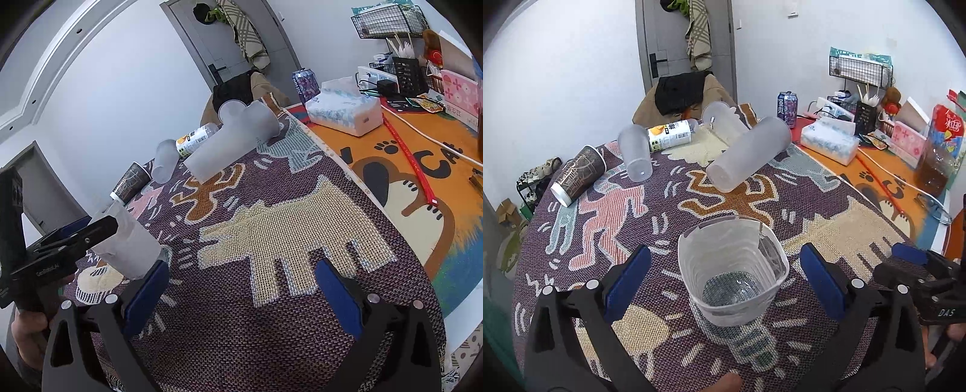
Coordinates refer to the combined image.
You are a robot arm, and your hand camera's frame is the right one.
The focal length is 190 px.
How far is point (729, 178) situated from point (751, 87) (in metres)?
1.530

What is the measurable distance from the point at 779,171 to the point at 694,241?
0.269m

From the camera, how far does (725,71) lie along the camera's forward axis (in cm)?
154.5

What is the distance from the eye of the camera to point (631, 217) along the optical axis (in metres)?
0.277

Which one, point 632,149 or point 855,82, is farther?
point 855,82

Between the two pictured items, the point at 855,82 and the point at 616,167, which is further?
the point at 855,82

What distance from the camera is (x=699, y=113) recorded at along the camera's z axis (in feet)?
2.968

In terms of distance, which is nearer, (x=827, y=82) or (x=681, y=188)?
(x=681, y=188)

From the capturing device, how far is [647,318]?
0.510 ft

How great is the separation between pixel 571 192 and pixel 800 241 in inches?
17.12

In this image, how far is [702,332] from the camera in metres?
0.148

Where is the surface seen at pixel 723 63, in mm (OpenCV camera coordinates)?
(-14, -1263, 1480)

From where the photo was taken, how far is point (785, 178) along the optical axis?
337 mm

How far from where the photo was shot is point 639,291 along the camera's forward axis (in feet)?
0.588

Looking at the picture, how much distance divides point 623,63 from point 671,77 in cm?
76.8

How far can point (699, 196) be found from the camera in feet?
1.015

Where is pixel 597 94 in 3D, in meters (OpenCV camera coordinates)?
(-1.121, -0.867, 1.181)

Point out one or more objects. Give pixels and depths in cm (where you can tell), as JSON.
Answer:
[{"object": "patterned woven cloth", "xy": [815, 199], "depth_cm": 28.5}, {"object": "tissue pack", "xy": [830, 140], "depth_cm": 37.2}, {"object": "brown paper cup", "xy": [578, 175], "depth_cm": 30.7}, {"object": "bottle", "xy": [670, 137], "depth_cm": 43.1}, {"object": "clear plastic cup", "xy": [732, 277]}]
